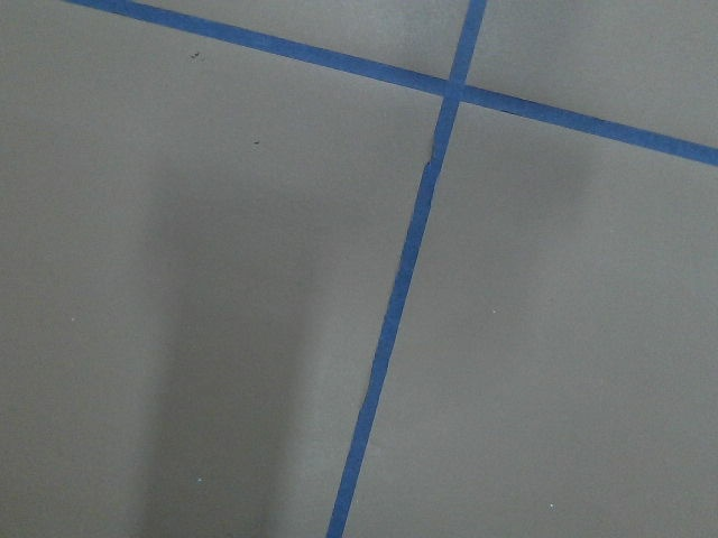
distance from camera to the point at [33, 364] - 334 mm
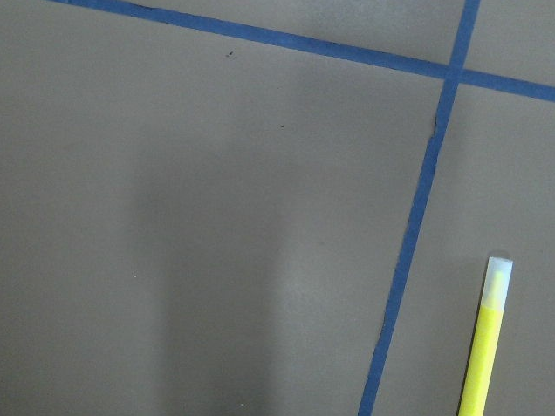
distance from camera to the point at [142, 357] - 322 mm
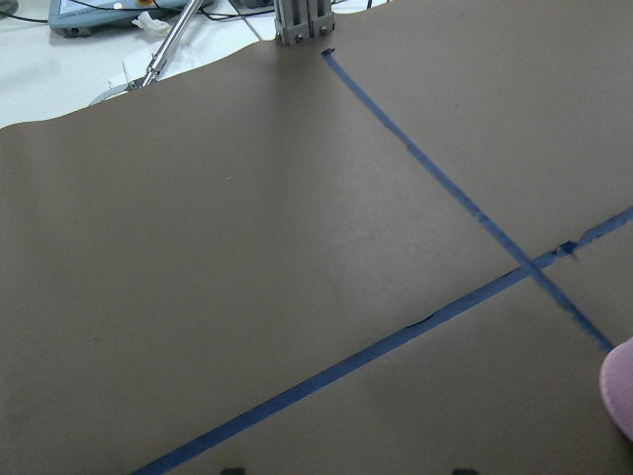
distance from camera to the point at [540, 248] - 356 mm
